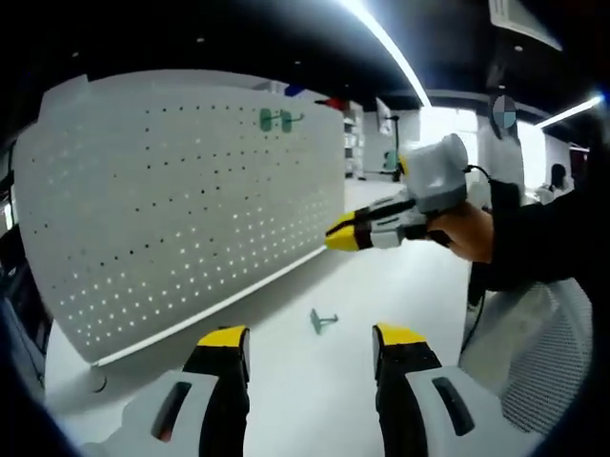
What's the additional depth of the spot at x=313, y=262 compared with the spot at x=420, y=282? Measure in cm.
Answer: That's about 11 centimeters.
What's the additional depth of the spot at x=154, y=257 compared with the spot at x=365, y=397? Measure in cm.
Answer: That's about 6 centimeters.
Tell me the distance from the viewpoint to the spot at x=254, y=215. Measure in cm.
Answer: 35 centimeters or so.
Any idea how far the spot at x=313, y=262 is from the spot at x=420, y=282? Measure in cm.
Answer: They're about 25 centimeters apart.
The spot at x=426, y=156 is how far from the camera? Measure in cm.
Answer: 16 centimeters.
